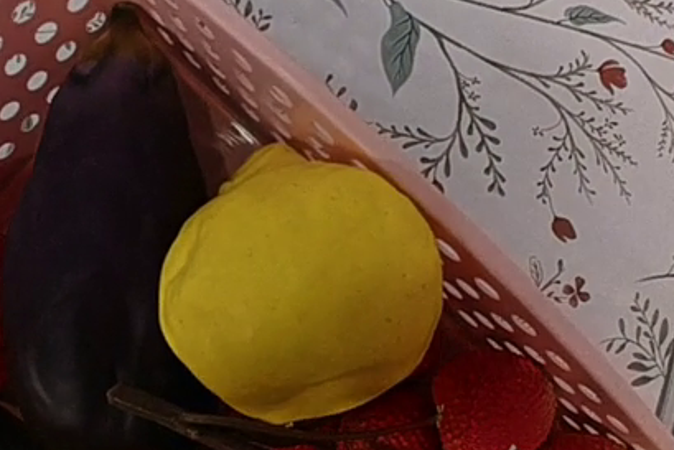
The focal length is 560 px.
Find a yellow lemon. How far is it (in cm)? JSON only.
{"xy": [300, 290], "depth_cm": 11.2}
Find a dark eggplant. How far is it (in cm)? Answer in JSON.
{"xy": [109, 196], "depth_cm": 15.0}
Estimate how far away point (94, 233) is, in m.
0.146
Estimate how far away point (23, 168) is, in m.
0.213
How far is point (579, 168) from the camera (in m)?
0.211
